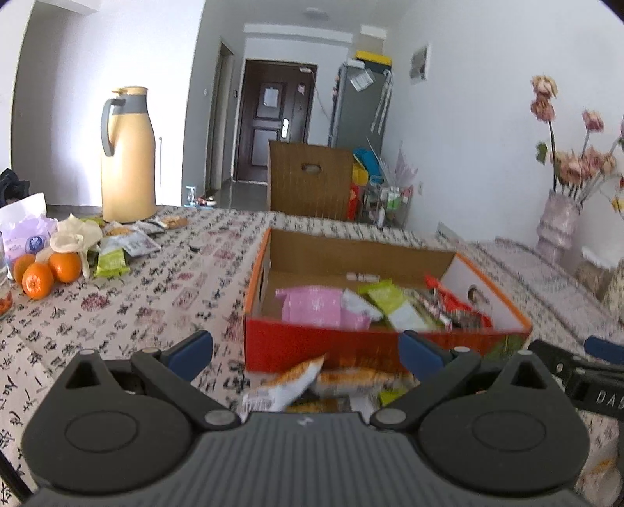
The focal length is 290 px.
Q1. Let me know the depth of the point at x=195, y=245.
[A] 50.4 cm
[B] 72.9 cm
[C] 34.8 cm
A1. [A] 50.4 cm

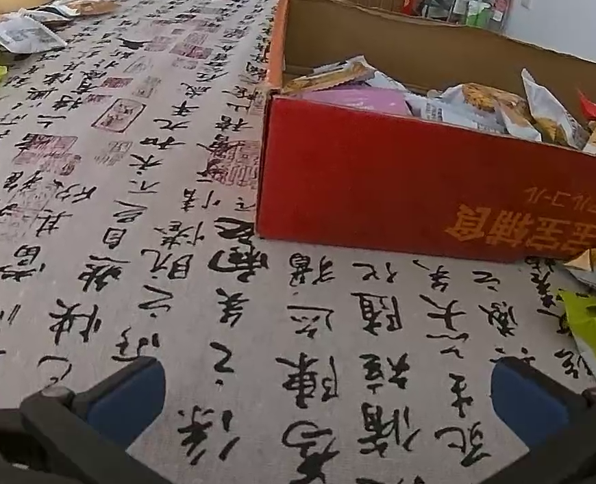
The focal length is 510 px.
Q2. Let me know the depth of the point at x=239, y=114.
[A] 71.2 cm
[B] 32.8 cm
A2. [B] 32.8 cm

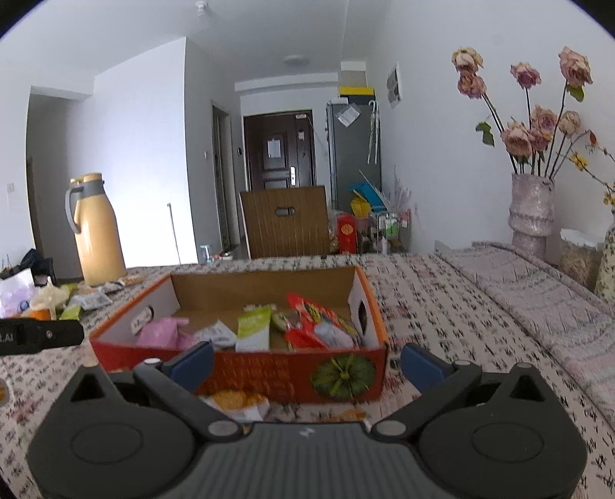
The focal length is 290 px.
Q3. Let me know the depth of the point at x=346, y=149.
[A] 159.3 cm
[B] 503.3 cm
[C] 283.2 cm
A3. [C] 283.2 cm

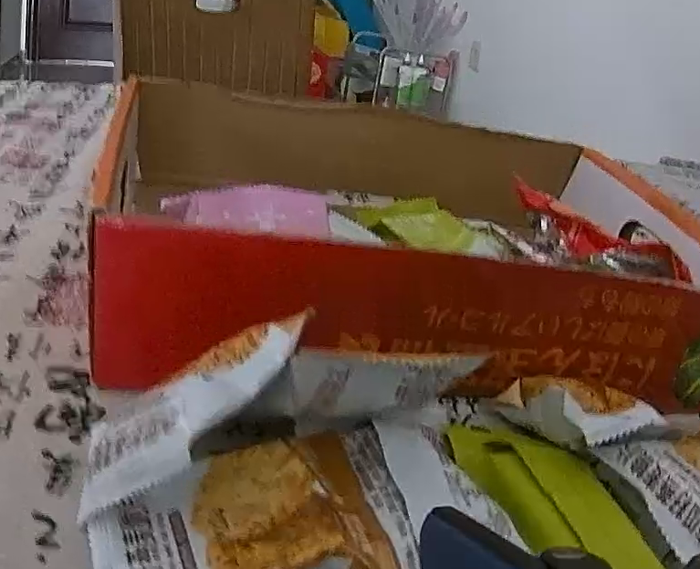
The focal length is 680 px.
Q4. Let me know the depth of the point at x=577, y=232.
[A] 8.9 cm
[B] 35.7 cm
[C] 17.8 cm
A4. [B] 35.7 cm

